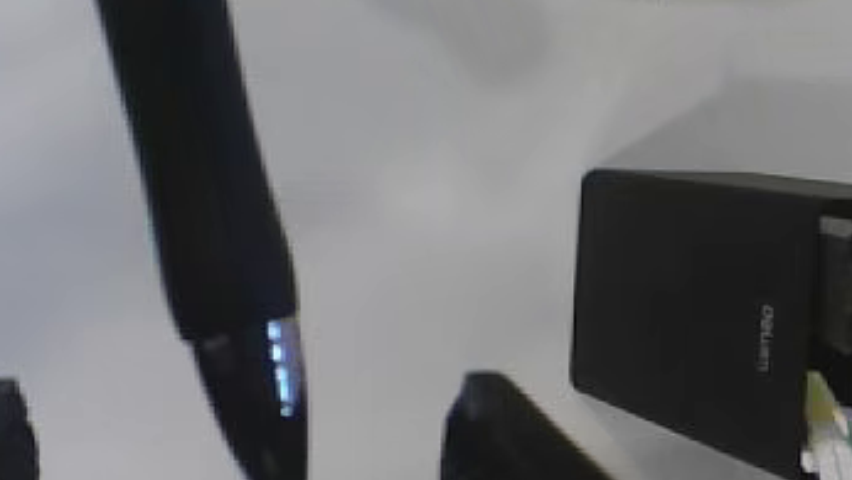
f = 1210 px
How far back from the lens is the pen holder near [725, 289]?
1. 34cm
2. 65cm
1.
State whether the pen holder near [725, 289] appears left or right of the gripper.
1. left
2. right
2.
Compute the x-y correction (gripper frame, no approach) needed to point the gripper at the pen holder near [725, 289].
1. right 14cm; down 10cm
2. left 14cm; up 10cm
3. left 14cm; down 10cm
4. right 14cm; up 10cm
1.
